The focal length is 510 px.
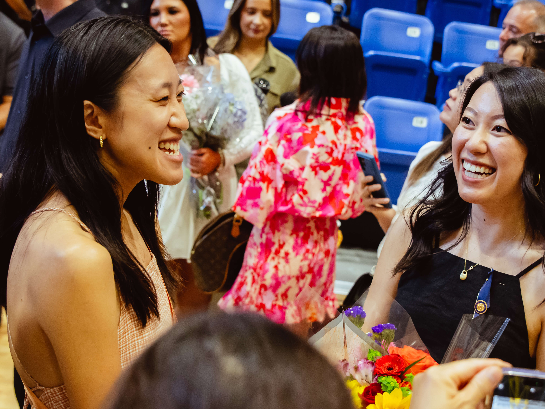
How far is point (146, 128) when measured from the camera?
3.85ft

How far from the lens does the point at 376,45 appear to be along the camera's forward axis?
4.80 meters

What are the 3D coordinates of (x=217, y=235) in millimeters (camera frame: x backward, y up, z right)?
(-2610, -158, -275)

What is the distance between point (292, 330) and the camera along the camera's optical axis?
1.71 ft

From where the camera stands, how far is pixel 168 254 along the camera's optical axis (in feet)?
4.89

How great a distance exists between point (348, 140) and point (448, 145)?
55cm

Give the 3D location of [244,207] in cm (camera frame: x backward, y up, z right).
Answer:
(-252, -1, -13)

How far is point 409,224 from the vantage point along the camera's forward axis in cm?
155

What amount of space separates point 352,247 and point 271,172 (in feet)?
5.69

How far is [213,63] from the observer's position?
2838mm

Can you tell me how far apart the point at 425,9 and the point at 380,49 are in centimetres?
149

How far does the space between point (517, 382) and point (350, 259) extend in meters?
3.20

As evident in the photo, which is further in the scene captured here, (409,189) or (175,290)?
(409,189)

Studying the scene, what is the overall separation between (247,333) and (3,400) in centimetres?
245

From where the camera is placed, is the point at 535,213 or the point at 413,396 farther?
the point at 535,213

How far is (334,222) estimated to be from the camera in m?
2.72

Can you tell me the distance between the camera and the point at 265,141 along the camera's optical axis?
2524mm

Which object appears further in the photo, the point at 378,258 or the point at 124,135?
the point at 378,258

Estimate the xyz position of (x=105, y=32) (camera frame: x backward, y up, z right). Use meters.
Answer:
(-1.14, 0.37, -0.36)

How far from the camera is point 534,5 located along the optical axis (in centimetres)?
314

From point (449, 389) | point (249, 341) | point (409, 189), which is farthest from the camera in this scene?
point (409, 189)

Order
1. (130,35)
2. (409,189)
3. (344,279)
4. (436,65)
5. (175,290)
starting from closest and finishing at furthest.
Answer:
(130,35), (175,290), (409,189), (344,279), (436,65)

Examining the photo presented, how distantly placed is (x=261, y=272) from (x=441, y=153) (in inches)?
42.4
